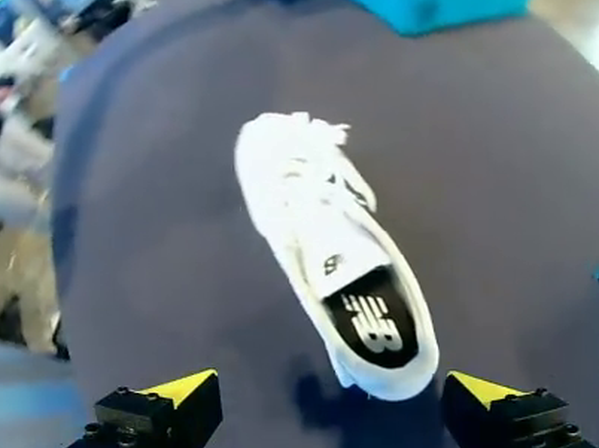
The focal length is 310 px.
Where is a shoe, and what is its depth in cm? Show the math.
Location: (310, 203)
Opposite edges: (287, 278), (386, 233)
Size in pixels = √((386 - 287)² + (278 - 233)²) = 109 px
Actual size ≈ 7.4 cm
Depth = focal length × actual size / size in pixels = 310 × 7.4 / 109 = 21.0 cm
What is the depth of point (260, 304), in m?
0.30
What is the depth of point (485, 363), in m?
0.26
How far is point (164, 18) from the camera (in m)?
0.47
